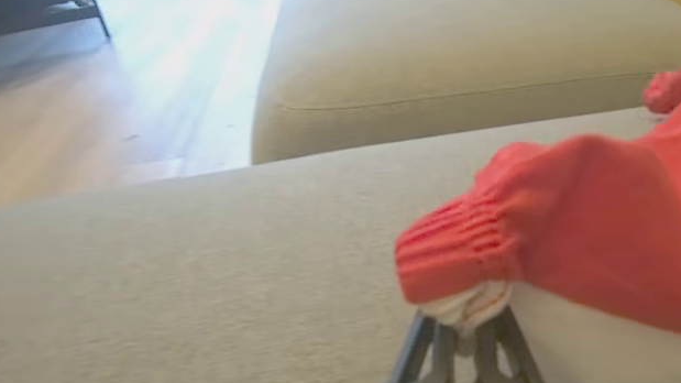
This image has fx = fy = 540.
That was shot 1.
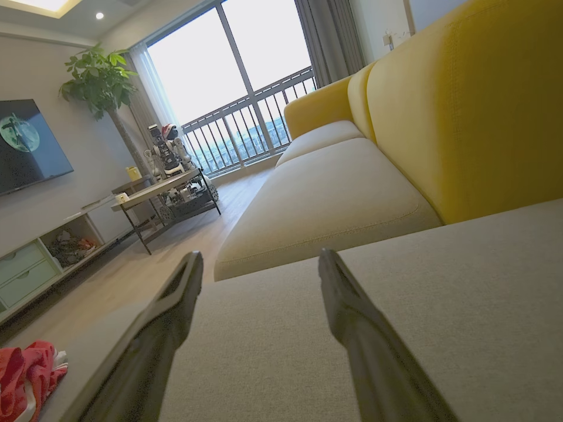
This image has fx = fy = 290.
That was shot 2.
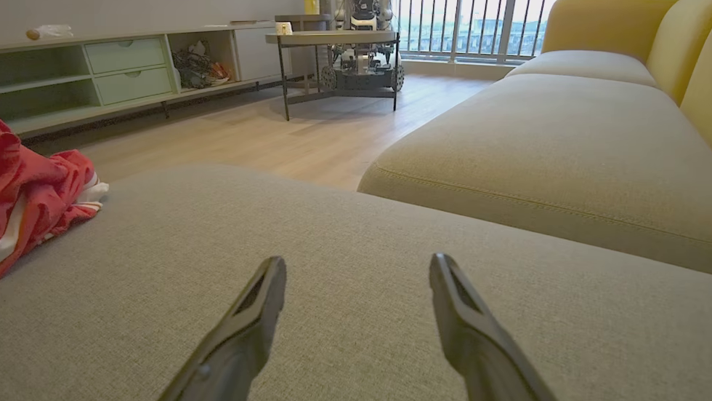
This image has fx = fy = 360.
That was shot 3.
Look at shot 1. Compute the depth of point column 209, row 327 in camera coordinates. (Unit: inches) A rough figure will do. 9 inches
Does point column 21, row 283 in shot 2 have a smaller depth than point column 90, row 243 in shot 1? no
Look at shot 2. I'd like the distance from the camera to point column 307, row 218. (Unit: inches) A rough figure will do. 29 inches
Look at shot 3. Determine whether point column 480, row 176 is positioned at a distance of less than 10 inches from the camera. no
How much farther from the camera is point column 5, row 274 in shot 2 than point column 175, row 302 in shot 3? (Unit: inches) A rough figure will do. 53 inches
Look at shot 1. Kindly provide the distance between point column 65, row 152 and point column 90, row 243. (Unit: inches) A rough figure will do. 43 inches
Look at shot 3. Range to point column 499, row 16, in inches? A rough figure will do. 114 inches
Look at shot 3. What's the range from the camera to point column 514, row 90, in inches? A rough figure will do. 39 inches
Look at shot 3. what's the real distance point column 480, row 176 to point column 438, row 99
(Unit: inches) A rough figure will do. 80 inches
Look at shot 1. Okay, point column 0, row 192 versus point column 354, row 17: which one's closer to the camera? point column 354, row 17
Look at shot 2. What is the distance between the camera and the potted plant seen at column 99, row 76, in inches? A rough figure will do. 103 inches
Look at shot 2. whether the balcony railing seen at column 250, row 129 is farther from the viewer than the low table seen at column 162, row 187 yes
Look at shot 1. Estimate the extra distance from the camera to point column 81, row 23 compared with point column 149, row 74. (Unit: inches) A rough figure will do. 22 inches
